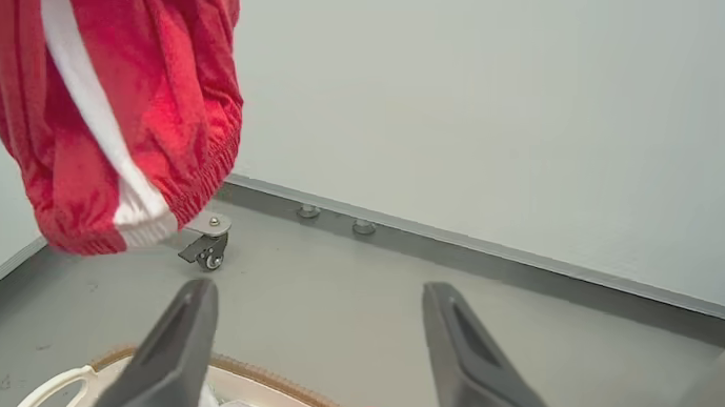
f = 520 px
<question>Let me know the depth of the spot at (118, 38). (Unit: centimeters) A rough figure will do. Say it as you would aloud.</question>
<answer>eighteen centimetres</answer>
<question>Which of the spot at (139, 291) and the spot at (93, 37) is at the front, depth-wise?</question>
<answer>the spot at (93, 37)</answer>
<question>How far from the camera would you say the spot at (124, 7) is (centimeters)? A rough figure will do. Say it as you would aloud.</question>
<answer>eighteen centimetres</answer>
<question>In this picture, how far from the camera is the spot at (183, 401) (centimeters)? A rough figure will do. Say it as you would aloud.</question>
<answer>eight centimetres</answer>
